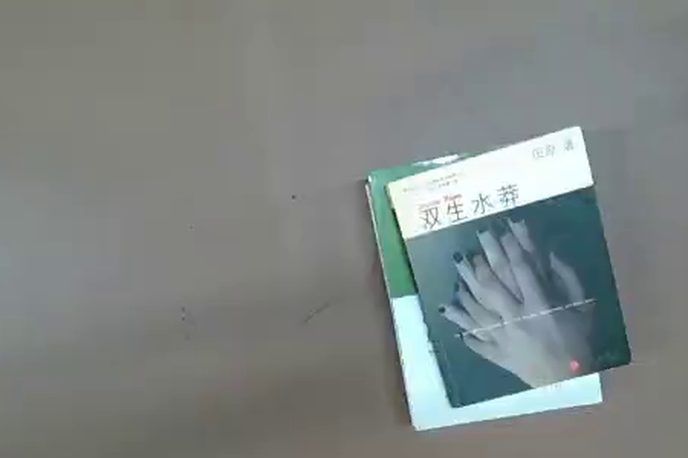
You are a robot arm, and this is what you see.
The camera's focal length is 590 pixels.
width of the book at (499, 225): 16.4 centimeters
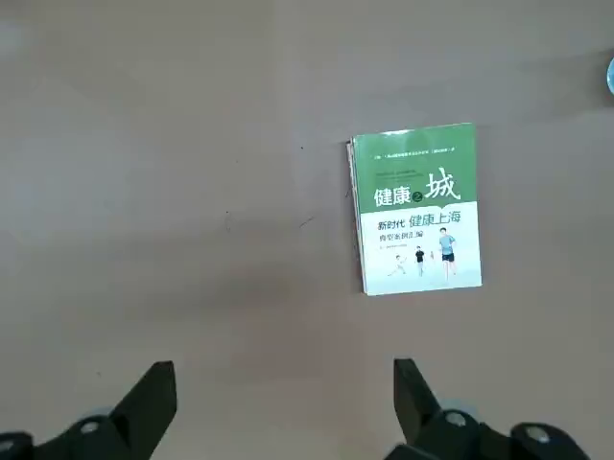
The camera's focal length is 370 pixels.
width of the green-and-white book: 17.6 centimeters
